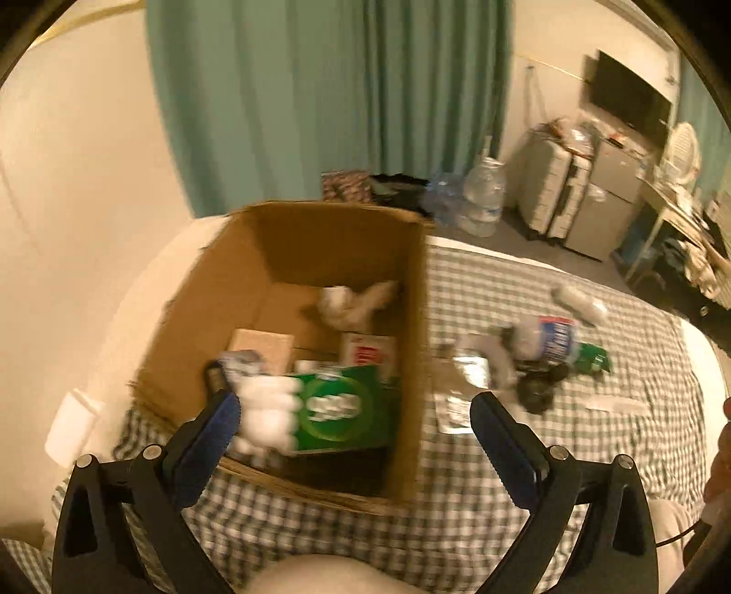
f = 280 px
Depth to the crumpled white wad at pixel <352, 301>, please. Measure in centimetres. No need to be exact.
35 cm
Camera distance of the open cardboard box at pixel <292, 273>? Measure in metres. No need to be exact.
0.39 m
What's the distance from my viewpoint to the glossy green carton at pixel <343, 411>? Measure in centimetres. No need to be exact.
22 cm
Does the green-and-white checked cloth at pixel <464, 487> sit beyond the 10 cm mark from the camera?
Yep
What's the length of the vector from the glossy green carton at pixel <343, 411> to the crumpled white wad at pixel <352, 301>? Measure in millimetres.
165 mm
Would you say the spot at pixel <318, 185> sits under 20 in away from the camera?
Nope
